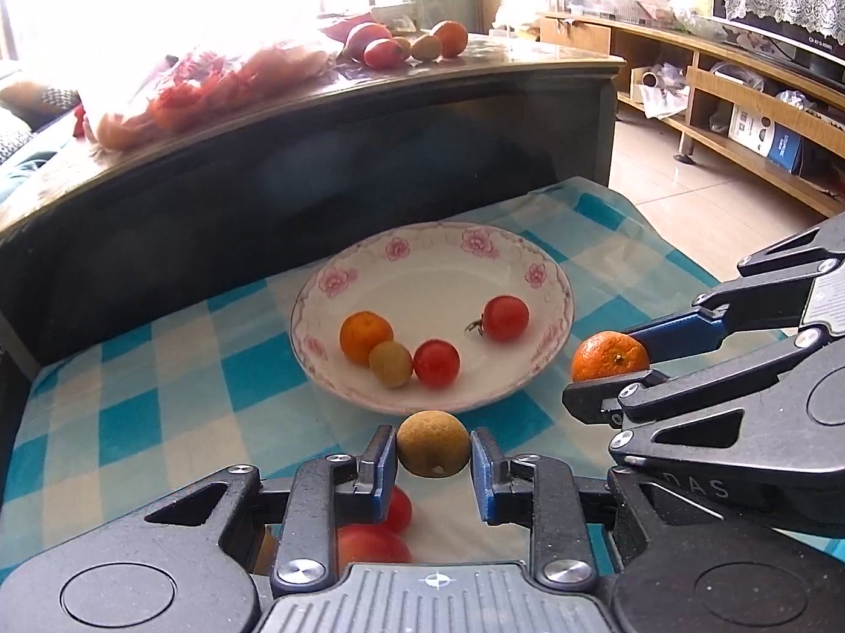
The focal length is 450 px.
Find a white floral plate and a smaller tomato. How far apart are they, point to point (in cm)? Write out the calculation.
White floral plate: at (430, 278), depth ≈ 33.2 cm
Smaller tomato: at (436, 360), depth ≈ 25.1 cm
Difference across the image ≈ 5.6 cm
Depth difference = 33.2 − 25.1 = 8.1 cm
Straight-line distance = √(difference across the image² + depth difference²) = √(5.6² + 8.1²) = 9.8 cm
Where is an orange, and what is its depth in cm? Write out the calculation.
Position in the image: (362, 330)
Opposite edges: (345, 355), (381, 316)
Size in the image = √((381 − 345)² + (355 − 316)²) = 53 px
Physical size ≈ 3.2 cm
Distance from the camera = focal length × physical size / size in the image = 450 × 3.2 / 53 = 27.2 cm
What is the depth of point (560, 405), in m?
0.252
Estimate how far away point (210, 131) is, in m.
0.256
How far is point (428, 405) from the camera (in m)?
0.250
